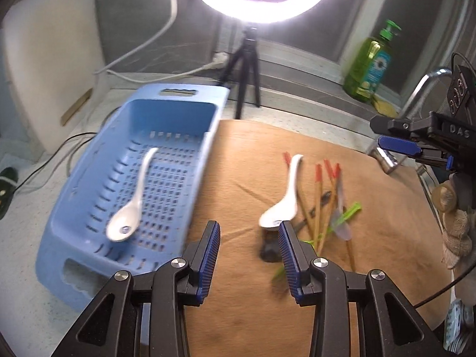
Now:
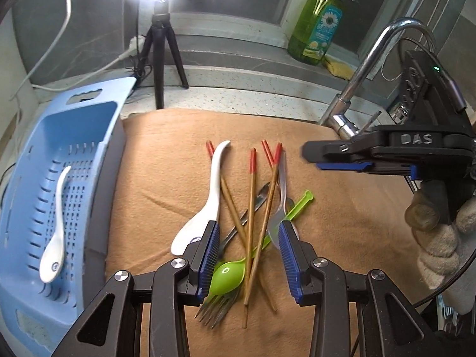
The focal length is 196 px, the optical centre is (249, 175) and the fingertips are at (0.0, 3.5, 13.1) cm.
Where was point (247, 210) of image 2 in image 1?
[315, 207]
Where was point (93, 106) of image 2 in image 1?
[189, 102]
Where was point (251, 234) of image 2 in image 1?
[318, 225]
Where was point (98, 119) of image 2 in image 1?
[192, 115]
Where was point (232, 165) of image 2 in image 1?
[303, 174]
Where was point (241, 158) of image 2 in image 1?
[310, 169]
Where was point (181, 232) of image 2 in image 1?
[266, 215]
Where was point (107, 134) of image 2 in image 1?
[212, 128]
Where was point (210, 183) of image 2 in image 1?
[288, 183]
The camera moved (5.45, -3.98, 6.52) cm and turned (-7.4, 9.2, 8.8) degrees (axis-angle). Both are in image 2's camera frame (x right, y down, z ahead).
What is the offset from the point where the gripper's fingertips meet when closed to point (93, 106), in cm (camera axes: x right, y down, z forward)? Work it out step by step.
Match in image 1: (189, 102)
Lens distortion: too large to triangulate
Estimated depth ~ 19.3 cm
Right of the camera ~ -21.5 cm
Down from the camera ~ -9.5 cm
Offset = (right, down, depth) - fingertips = (-21.5, -9.5, 19.3) - (0.0, 3.5, 13.1) = (-21.5, -13.0, 6.2) cm
If I closed now, would that point be between the fingertips? no
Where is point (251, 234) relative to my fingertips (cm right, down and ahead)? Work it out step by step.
Match in image 1: (318, 225)
Lens distortion: small
Corrected for the turn = (318, 225) rotated by (7.4, -9.2, -8.8) degrees = (288, 189)
Parallax in y = 189 - 234 = -45 px
Pixels from centre = 189 - 175 = 14 px
Depth = (focal length * move down - pixels from centre * move ahead) / parallax = (196 * (-3.98) - 14 * 6.52) / (-45) = (-780.08 - 91.28) / (-45) = -871.36 / (-45) = 19.4 cm
Right of the camera ~ 0.1 cm
Down from the camera ~ 6.0 cm
Offset = (right, down, depth) - fingertips = (0.1, 6.0, 19.4) - (0.0, 3.5, 13.1) = (0.1, 2.5, 6.3) cm
If I closed now, would that point be between the fingertips? no
